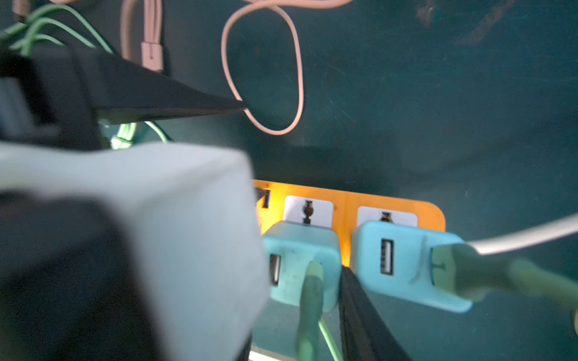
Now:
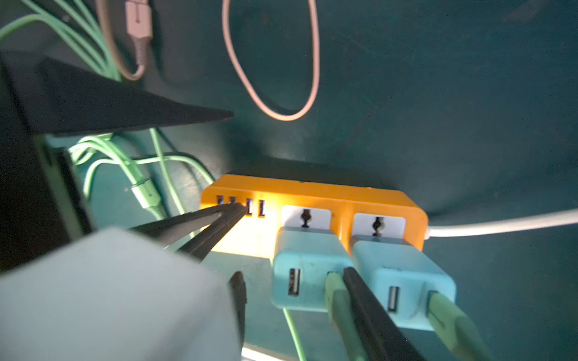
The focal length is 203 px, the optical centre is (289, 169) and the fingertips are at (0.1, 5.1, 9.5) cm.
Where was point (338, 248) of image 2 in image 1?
[332, 241]
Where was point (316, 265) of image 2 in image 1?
[297, 253]
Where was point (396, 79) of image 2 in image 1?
[370, 97]
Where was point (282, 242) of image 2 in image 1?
[272, 229]
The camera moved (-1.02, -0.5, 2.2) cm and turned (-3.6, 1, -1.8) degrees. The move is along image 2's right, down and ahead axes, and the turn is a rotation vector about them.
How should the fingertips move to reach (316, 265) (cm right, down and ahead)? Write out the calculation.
In image 1: (297, 253)
Lens distortion: small
Corrected for the turn = (297, 253) rotated by (3.6, -1, 1.8) degrees = (291, 239)
Parallax in y = 239 − 265 = -26 px
Pixels from centre = 239 − 169 = 70 px
Depth = (focal length × move down − pixels from centre × move ahead) / parallax = (203 × (-0.5) − 70 × 2.2) / (-26) = (-101.5 − 154) / (-26) = -255.5 / (-26) = 9.8 cm
Right of the camera ≈ 1.3 cm
Down from the camera ≈ 4.4 cm
From the fingertips = (right, down, depth) − fingertips = (1.3, 4.4, 9.8) − (0.1, 5.1, 9.5) = (1.2, -0.7, 0.3) cm
Would closing now pinch that exact spot? maybe
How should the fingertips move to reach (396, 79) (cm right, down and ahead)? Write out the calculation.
In image 1: (370, 97)
Lens distortion: small
Corrected for the turn = (370, 97) rotated by (3.6, -1, 1.8) degrees = (370, 85)
Parallax in x = 370 − 396 = -26 px
Pixels from centre = 370 − 289 = 81 px
Depth = (focal length × move right − pixels from centre × move ahead) / parallax = (203 × (-1.02) − 81 × 2.2) / (-26) = (-207.06 − 178.2) / (-26) = -385.26 / (-26) = 14.8 cm
Right of the camera ≈ 7.8 cm
Down from the camera ≈ -6.1 cm
From the fingertips = (right, down, depth) − fingertips = (7.8, -6.1, 14.8) − (0.1, 5.1, 9.5) = (7.7, -11.2, 5.3) cm
Would closing now pinch that exact spot? no
